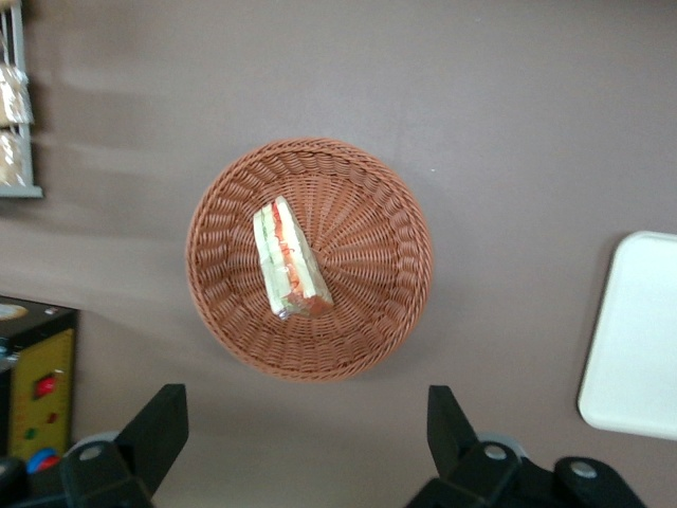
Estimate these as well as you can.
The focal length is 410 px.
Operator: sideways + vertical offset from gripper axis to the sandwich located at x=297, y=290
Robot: left by 3.2 cm, down by 2.4 cm
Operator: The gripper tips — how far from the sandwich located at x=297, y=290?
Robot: 26.7 cm
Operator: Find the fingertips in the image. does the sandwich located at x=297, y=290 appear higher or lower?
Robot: higher
